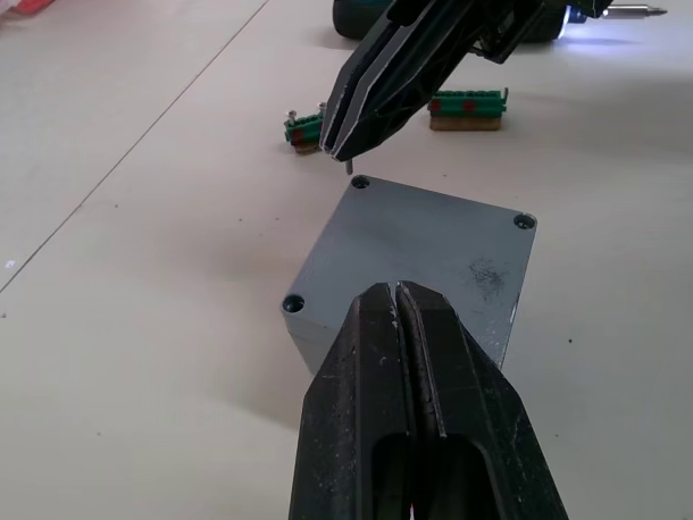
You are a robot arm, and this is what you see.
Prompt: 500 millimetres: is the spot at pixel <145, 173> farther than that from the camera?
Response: Nope.

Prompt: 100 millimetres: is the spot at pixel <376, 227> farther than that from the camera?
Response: Yep.

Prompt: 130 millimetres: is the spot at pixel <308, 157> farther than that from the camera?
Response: Yep.

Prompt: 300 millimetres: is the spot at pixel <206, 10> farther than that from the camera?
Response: Yep.

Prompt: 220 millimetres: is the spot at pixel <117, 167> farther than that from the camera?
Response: Yep.

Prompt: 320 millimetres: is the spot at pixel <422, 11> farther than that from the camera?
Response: Nope.

